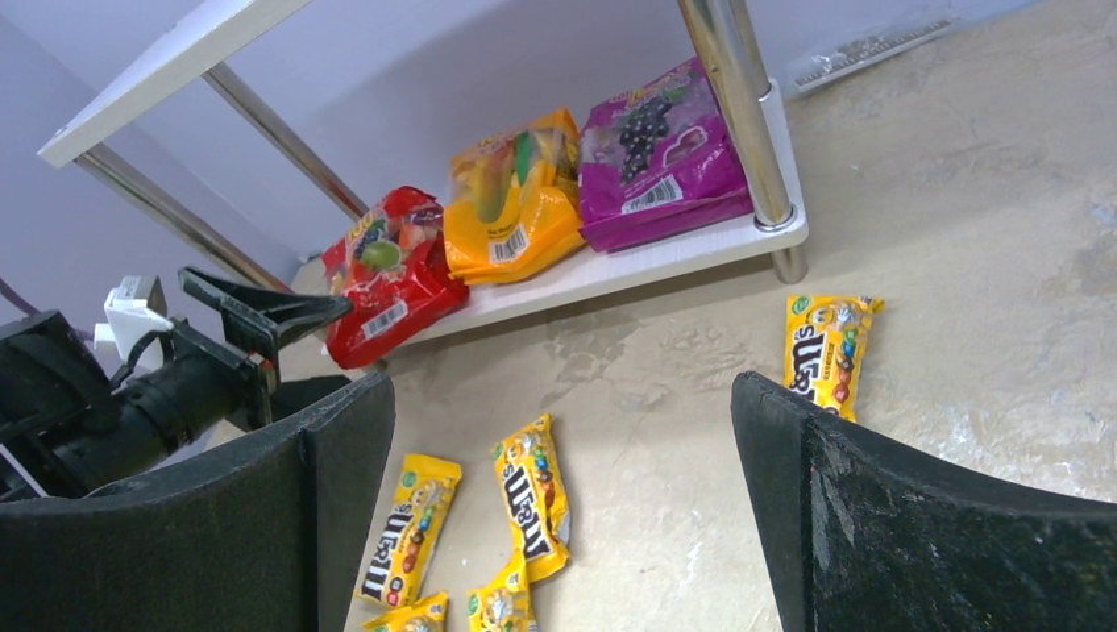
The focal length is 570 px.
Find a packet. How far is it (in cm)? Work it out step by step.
Position in the image: (827, 319)
Opposite edges: (785, 340), (861, 359)
Apparent span = √((861 - 785)² + (359 - 340)²) = 78 px
Physical span ≈ 5.1 cm
Depth = focal length × physical span / apparent span = 570 × 5.1 / 78 = 37.3 cm
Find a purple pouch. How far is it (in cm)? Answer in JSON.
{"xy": [661, 167], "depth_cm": 44.2}
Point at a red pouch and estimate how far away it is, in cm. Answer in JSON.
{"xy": [385, 263], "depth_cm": 55.0}
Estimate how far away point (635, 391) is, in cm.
46.9
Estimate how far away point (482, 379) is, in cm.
56.7
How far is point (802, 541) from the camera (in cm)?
10.5
